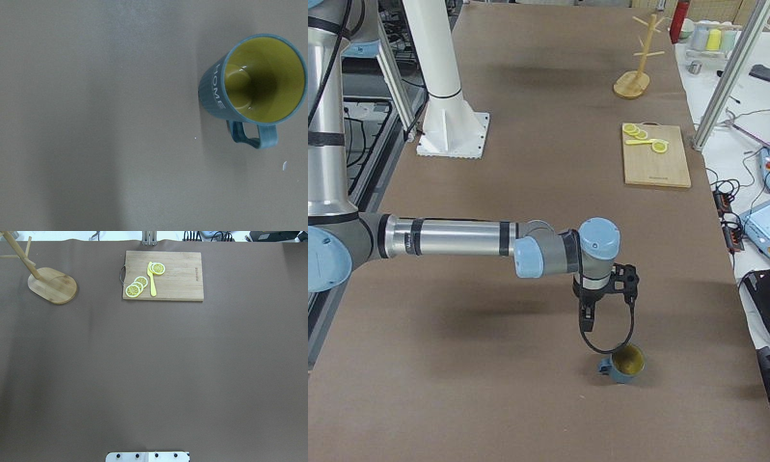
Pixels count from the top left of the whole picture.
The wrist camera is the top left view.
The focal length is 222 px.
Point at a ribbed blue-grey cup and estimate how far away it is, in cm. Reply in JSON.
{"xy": [255, 82], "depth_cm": 29.0}
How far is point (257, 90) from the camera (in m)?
0.29
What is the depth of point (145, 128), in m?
0.29
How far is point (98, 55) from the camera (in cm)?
29.1
